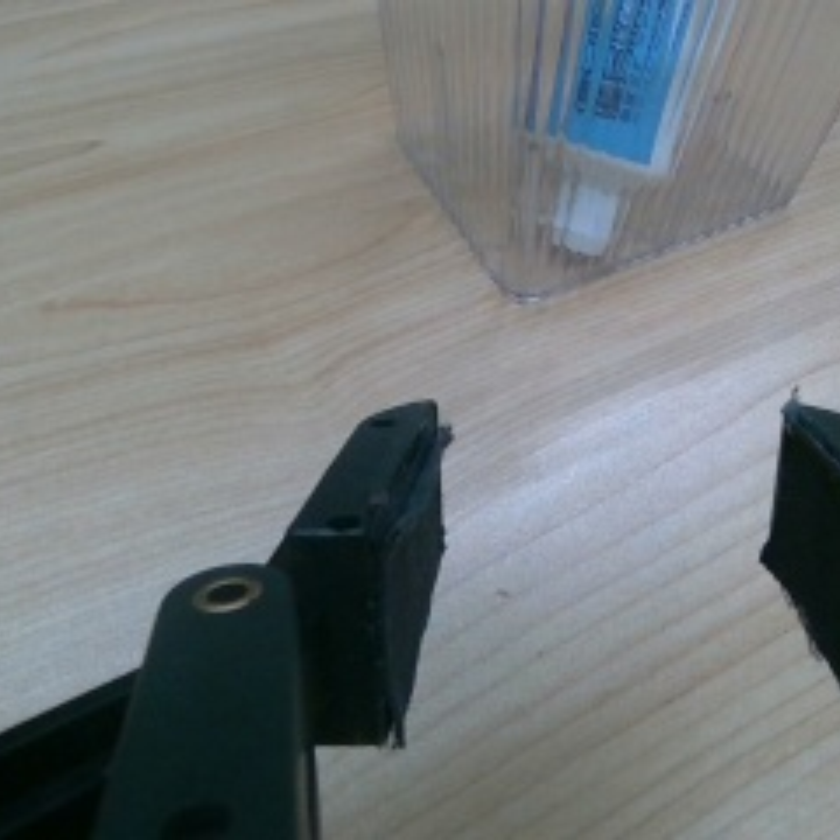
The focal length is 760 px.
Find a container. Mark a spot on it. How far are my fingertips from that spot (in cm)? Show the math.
Where the fingertips would meet: pixel (600, 471), depth ≈ 11.4 cm
Container: pixel (614, 120), depth ≈ 16.0 cm
Forward = object depth - fingertip depth = 16.0 - 11.4 = 4.6 cm
Right of the fingertips ≈ 0.7 cm
Down from the fingertips ≈ -7.1 cm
Straight-line distance = √(forward² + right² + down²) = √(4.6² + 0.7² + (-7.1)²) = 8.5 cm
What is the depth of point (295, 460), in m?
0.17
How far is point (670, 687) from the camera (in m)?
0.15
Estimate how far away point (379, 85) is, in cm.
24.5
